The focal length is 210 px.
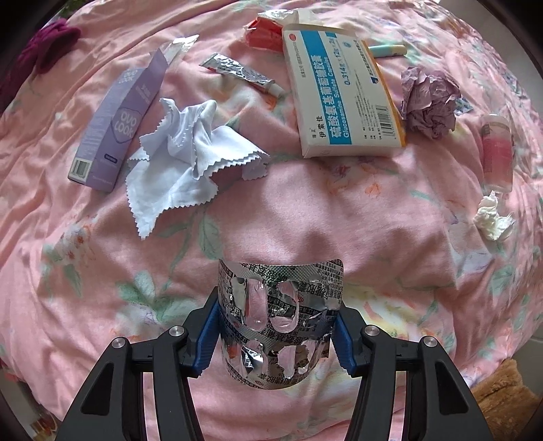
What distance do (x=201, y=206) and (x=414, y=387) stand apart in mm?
159

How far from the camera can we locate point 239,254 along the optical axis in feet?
0.443

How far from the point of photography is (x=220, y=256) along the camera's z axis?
0.441 ft

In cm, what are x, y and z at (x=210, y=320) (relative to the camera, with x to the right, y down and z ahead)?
(-2.8, 3.9, 8.7)

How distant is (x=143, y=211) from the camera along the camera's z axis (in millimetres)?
126

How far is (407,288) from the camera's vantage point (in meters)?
0.141

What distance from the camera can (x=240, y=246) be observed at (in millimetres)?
136

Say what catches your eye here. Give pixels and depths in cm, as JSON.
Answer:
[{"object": "silver blister pack", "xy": [277, 315], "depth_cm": 8.2}]

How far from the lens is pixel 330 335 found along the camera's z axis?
0.303 ft

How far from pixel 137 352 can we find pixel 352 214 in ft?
0.501

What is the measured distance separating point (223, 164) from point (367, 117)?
0.111m

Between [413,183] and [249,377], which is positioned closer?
[249,377]

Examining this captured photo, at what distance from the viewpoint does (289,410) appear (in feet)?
0.406

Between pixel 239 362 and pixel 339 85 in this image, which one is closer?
pixel 239 362

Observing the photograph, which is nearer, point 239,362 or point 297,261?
point 239,362

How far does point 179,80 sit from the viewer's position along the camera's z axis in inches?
5.87

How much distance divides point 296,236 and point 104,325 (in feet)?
0.589

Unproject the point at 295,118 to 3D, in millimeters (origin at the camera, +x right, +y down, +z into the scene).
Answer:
(19, -96, 152)
